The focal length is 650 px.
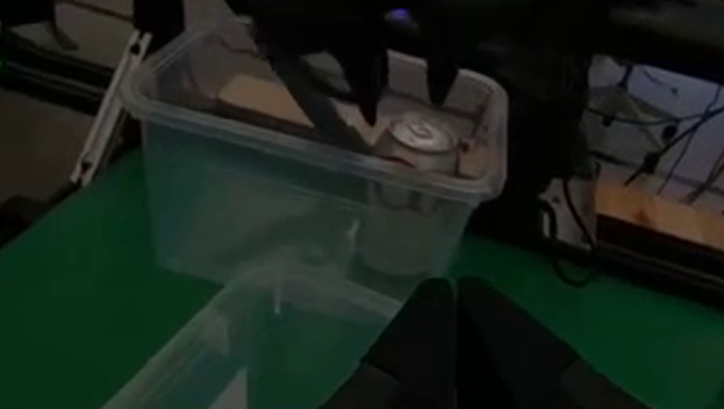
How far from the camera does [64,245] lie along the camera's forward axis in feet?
1.679

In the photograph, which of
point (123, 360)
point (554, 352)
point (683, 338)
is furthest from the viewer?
point (683, 338)

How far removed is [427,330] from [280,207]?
35.5cm

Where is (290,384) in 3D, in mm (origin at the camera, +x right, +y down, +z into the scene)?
(-36, 90, 327)

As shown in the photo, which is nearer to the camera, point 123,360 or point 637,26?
point 123,360

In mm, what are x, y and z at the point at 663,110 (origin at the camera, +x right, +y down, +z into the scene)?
(1364, -426, 2883)

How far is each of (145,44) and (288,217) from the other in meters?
0.275

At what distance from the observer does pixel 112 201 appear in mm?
566

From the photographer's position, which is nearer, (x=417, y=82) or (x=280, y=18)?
(x=280, y=18)

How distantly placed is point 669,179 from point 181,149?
2.538m

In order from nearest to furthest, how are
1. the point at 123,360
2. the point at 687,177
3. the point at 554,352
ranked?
the point at 554,352, the point at 123,360, the point at 687,177

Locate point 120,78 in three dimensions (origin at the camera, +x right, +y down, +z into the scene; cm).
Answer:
(-22.2, -11.6, 59.6)

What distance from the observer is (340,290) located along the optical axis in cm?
30.7

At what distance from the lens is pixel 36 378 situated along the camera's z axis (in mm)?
407

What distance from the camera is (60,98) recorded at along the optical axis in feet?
2.260

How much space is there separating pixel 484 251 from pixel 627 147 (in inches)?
92.42

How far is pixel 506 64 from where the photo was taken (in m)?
0.523

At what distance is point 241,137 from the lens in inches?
15.52

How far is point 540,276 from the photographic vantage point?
1.898ft

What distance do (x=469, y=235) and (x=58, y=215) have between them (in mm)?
361

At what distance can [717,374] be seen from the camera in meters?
0.509

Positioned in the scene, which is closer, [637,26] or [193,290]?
[193,290]

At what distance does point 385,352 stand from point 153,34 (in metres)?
0.585
